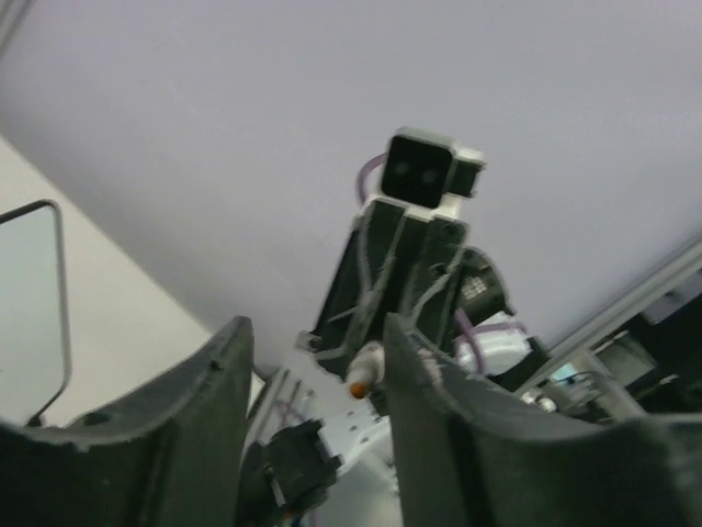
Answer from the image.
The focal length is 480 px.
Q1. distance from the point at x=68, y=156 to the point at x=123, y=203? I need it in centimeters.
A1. 12.4 cm

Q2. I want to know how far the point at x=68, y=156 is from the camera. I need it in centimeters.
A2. 79.4 cm

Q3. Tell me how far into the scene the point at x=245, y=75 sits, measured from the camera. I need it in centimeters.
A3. 73.4 cm

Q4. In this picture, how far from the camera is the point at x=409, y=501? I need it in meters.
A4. 0.105 m

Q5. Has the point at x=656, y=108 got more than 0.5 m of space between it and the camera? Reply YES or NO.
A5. YES

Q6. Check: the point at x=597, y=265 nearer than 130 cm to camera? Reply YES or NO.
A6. YES

